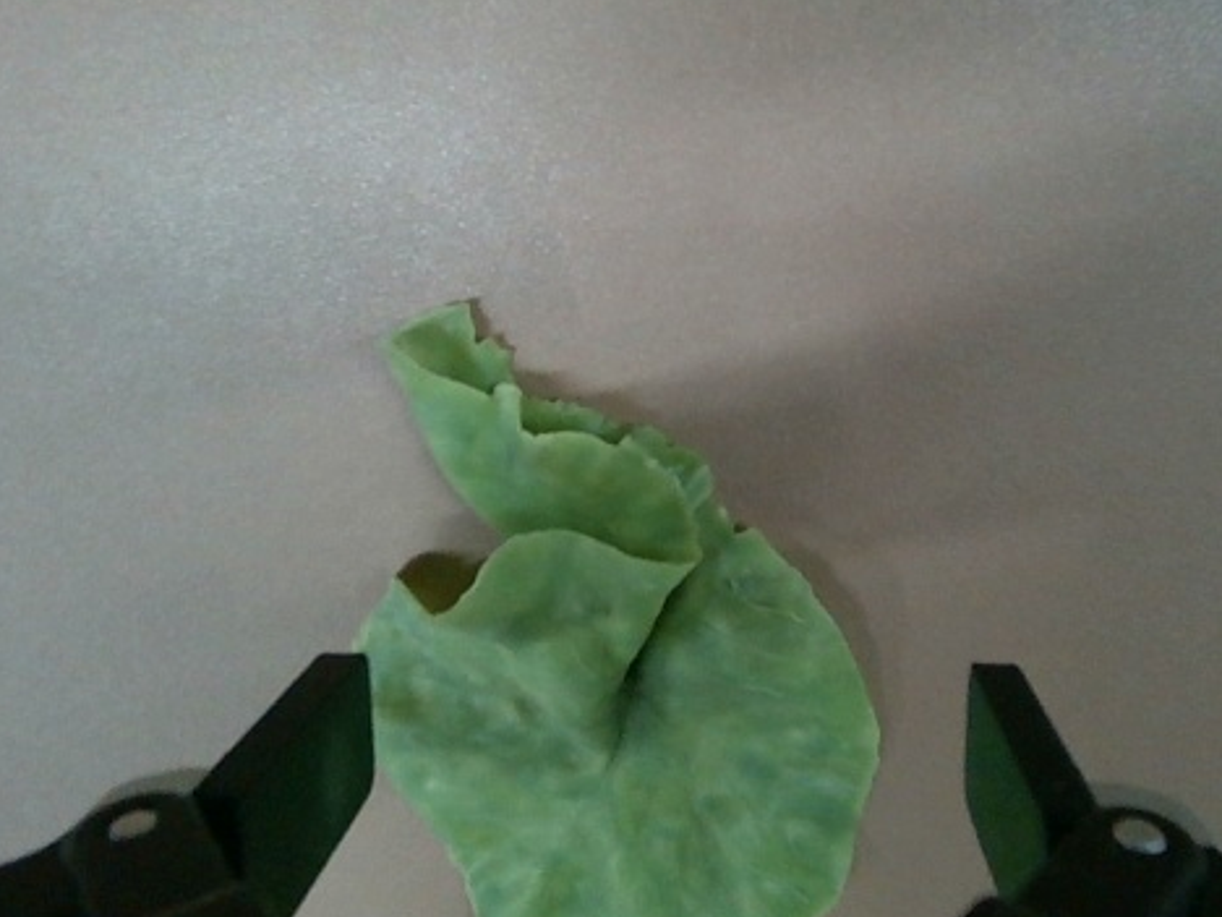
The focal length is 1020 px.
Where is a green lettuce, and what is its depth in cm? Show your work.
Location: (625, 717)
Endpoints: (375, 613), (855, 663)
Size in pixels = √((855 - 375)² + (663 - 613)²) = 483 px
True size ≈ 9.7 cm
Depth = focal length × true size / size in pixels = 1020 × 9.7 / 483 = 20.5 cm
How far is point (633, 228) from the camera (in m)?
0.19
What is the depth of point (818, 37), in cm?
17.9
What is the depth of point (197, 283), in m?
0.19
